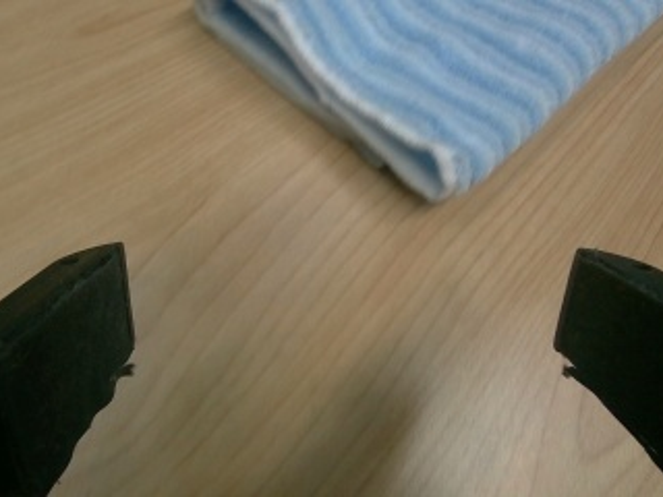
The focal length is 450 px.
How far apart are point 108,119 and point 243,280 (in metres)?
0.079

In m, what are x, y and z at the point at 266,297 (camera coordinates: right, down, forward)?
(-0.020, 0.015, 0.135)

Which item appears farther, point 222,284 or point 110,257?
point 222,284

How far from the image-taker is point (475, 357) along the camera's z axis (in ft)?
0.454

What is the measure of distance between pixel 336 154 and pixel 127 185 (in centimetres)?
7.4

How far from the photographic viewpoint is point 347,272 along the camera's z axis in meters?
0.144

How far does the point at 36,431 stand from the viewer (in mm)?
59

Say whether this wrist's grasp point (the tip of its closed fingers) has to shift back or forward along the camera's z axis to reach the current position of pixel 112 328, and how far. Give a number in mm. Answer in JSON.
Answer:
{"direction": "back", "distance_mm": 36}

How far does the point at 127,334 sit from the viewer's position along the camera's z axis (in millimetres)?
82

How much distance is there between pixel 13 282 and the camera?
4.87 inches

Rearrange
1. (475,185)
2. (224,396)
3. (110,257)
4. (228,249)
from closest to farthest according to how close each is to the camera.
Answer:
(110,257), (224,396), (228,249), (475,185)

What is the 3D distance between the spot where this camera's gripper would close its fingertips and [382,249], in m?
0.039

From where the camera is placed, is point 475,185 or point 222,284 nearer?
point 222,284

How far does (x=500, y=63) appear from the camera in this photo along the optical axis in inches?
7.62

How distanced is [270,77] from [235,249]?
77 mm

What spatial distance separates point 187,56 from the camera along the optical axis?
17.6 cm

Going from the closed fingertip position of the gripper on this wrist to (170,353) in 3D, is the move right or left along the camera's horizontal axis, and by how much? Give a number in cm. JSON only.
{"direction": "left", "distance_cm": 4.7}

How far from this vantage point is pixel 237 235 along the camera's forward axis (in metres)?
0.143

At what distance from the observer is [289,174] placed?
0.157 m

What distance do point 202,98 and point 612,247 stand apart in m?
0.160

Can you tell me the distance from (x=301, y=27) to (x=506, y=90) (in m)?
0.085

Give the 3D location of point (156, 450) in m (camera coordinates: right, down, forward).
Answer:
(-0.045, 0.051, 0.111)

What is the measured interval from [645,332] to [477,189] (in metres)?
0.102

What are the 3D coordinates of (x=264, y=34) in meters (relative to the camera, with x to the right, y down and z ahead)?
(-0.028, -0.088, 0.182)

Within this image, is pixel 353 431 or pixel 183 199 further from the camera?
pixel 183 199

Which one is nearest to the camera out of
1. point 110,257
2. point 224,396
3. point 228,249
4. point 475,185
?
point 110,257

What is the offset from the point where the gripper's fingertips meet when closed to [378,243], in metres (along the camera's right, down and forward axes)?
(0.013, -0.009, 0.037)
